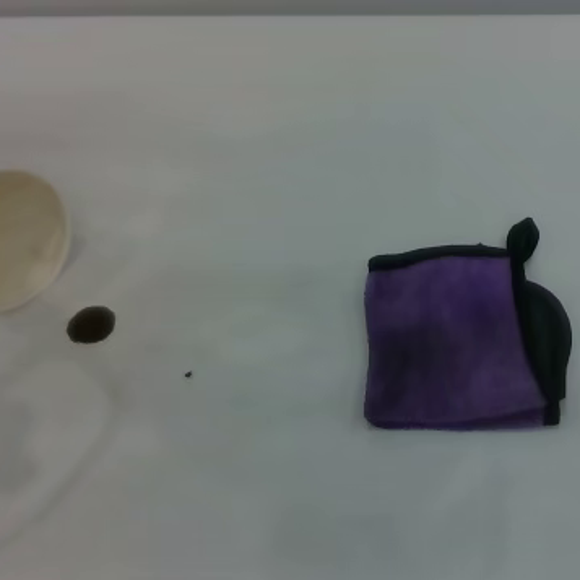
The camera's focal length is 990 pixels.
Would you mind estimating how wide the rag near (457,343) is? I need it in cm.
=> ~12.1cm
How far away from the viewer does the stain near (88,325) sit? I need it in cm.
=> ~60.8cm
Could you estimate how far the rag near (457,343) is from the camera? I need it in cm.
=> ~57.7cm
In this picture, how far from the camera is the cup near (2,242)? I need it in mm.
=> ~633mm
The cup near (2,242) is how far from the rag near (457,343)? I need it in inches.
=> ~11.8in
